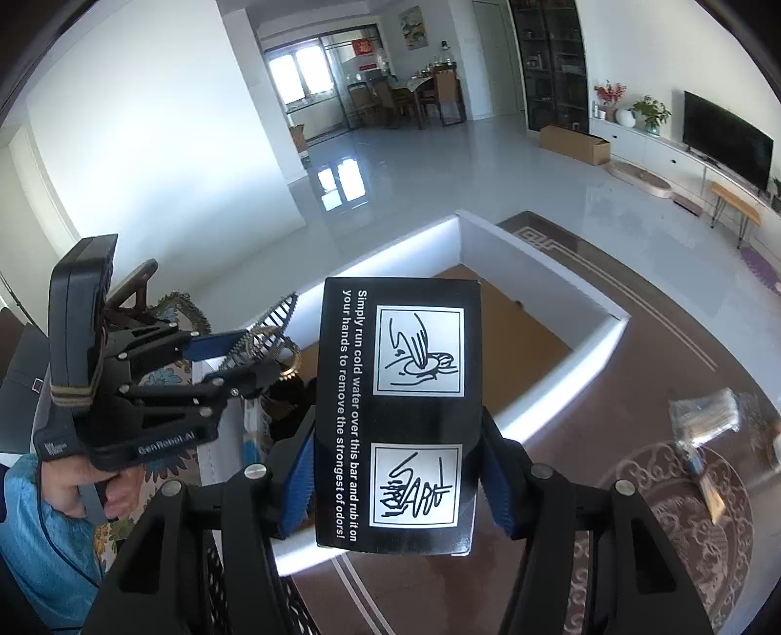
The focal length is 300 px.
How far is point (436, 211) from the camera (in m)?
1.755
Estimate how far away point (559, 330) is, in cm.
34.8
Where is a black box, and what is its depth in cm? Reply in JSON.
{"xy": [400, 367], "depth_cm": 9.1}
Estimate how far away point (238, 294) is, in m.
1.692
